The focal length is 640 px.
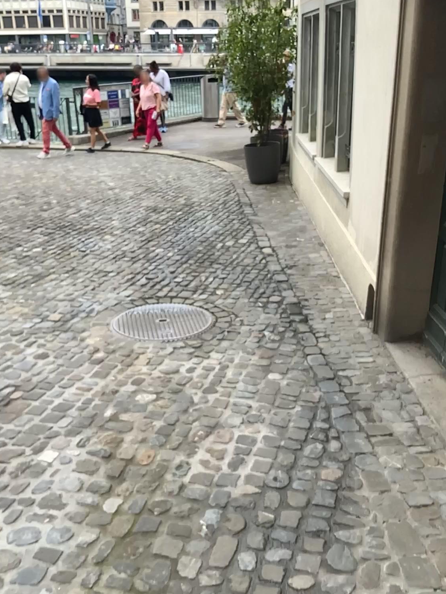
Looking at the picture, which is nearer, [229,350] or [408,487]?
[408,487]

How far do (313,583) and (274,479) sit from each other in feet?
1.99

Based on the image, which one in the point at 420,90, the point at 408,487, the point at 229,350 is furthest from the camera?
the point at 229,350

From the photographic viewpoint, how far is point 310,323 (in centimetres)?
428

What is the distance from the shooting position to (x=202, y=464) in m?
2.80

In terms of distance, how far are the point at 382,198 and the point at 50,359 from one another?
2.16 m

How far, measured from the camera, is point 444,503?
99.0 inches

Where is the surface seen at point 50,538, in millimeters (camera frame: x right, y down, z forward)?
(-628, 880, 2337)

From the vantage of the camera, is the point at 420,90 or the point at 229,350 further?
the point at 229,350

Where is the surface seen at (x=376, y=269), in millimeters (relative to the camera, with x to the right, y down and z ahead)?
(939, -166, 3922)

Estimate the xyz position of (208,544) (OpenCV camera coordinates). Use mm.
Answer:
(-52, 901, 2318)

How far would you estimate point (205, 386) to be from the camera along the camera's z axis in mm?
3478

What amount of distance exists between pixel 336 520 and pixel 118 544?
0.82 meters

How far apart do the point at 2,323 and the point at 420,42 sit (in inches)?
122

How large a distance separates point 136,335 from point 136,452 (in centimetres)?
136

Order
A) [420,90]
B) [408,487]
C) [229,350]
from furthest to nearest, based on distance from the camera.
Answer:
[229,350], [420,90], [408,487]

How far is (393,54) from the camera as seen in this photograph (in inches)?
138

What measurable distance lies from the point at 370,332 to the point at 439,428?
110 cm

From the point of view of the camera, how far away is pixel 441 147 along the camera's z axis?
3605 millimetres

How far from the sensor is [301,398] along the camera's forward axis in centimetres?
336

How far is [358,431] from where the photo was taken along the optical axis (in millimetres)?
3054

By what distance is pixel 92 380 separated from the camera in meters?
3.53
